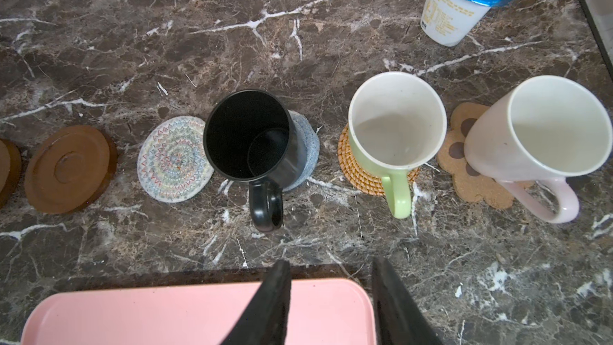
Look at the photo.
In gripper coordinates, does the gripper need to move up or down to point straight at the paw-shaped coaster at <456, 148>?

down

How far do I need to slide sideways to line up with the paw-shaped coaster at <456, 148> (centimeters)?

right 15.6 cm

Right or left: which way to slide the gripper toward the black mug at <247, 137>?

left

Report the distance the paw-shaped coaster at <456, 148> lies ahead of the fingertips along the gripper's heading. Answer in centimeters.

about 19.6 cm

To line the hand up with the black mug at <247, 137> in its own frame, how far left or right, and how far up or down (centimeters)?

left 10.4 cm / down 3.7 cm

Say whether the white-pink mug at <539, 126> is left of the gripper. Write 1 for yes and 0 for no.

0

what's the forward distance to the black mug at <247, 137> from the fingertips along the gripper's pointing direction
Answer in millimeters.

about 192 mm

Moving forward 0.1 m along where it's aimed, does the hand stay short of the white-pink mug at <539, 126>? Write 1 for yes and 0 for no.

1

